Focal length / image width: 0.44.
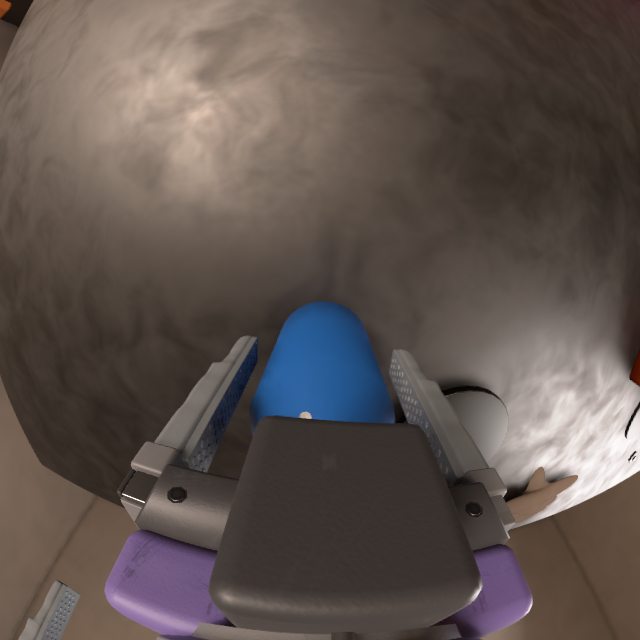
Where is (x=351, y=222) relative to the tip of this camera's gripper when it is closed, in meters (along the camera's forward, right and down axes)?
(0.024, 0.019, -0.091)

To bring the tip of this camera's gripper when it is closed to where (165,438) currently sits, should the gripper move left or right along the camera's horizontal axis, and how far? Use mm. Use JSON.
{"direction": "left", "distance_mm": 52}

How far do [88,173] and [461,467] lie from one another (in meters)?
0.335

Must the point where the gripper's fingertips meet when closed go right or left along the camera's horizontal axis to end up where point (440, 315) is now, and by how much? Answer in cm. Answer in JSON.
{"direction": "right", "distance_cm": 9.4}

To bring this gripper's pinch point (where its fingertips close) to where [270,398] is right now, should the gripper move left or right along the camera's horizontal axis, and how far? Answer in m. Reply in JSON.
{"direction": "left", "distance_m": 0.024}

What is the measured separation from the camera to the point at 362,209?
7.40 inches

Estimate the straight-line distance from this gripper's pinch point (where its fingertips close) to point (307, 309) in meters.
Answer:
0.043

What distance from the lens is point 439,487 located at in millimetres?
33

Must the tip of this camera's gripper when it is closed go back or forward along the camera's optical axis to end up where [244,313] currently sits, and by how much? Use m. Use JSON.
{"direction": "forward", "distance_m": 0.047}

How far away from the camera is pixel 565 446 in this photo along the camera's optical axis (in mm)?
269

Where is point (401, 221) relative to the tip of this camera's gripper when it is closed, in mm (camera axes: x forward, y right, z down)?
(23, 56, -93)

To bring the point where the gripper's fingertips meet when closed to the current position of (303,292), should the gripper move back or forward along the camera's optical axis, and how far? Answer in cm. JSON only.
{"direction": "forward", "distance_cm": 4.1}

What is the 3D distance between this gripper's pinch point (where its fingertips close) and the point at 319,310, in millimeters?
35

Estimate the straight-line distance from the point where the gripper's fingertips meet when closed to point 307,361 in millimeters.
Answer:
51

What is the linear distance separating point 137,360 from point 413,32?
387mm

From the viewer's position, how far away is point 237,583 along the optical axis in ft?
0.061

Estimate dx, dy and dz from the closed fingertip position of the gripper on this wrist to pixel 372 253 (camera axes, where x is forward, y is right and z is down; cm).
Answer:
(3.1, 3.5, -7.0)

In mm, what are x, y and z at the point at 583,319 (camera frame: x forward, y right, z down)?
(209, 284, -1)

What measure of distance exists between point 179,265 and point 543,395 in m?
0.387

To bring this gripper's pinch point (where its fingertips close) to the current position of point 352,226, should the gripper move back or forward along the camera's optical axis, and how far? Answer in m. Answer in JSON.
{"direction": "forward", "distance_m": 0.025}
